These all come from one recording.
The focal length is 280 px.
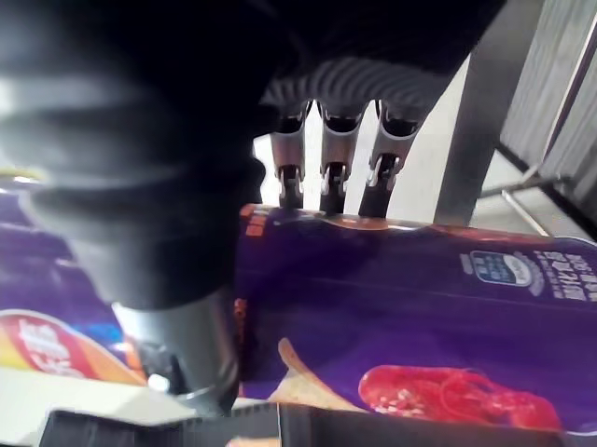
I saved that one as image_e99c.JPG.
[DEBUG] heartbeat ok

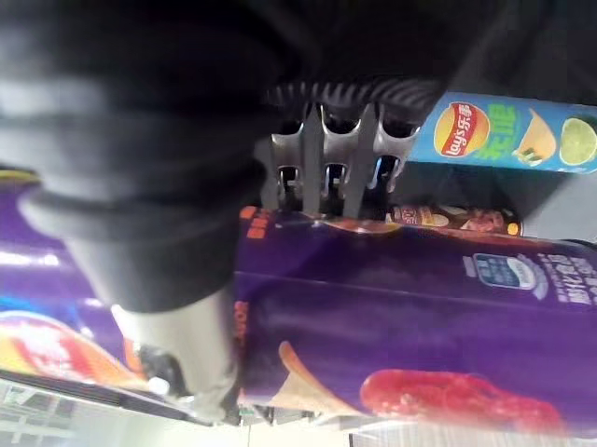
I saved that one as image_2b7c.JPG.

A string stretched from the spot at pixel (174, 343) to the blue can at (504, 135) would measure 241 mm.
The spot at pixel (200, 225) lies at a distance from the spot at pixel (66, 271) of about 64 mm.
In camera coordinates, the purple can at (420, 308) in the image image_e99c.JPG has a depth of 85 mm.
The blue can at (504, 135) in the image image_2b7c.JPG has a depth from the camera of 198 mm.
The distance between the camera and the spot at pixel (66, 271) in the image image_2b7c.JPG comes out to 86 mm.
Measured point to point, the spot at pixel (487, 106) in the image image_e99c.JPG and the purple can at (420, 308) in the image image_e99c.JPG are 242 mm apart.
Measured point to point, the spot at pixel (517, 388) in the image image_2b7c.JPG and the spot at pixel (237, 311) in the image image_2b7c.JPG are 86 mm apart.
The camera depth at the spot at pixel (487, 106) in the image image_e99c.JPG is 241 mm.
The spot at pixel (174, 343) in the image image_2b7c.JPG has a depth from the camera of 64 mm.
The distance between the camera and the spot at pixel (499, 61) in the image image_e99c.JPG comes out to 217 mm.
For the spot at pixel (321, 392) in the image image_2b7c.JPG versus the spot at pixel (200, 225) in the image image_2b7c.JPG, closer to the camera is the spot at pixel (200, 225) in the image image_2b7c.JPG.
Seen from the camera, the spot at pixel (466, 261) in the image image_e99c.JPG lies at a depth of 94 mm.
